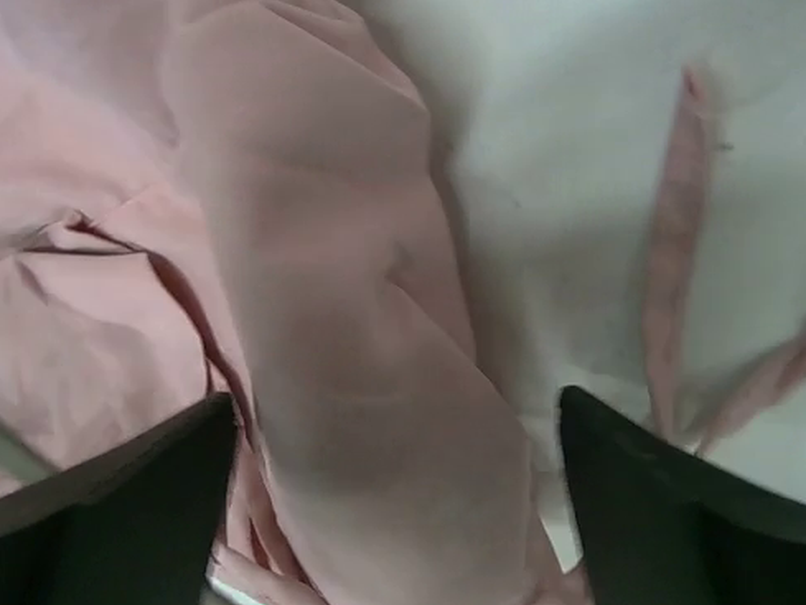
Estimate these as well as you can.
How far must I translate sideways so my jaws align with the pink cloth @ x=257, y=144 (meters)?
0.027 metres to the left
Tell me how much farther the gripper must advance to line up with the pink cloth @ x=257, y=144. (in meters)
0.030 metres
